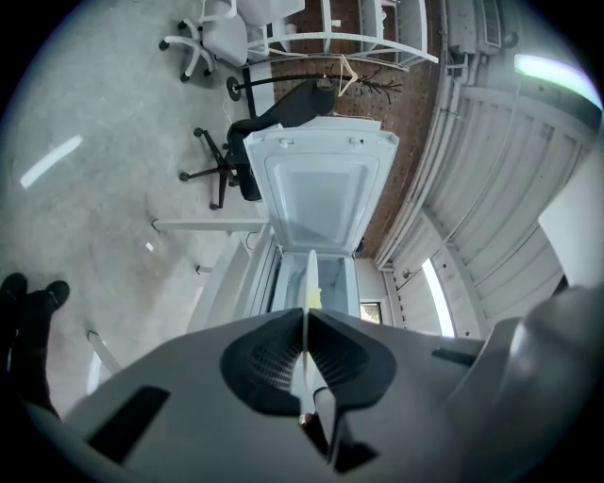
Tell which is farther away: point (209, 157) or point (194, 140). Answer: point (209, 157)
Give the depth of point (293, 266) relative to the camera. Answer in centimetres. Number only. Answer: 43.2
Which one is closer to the lens, point (395, 177) or point (313, 213), in this image? Answer: point (313, 213)
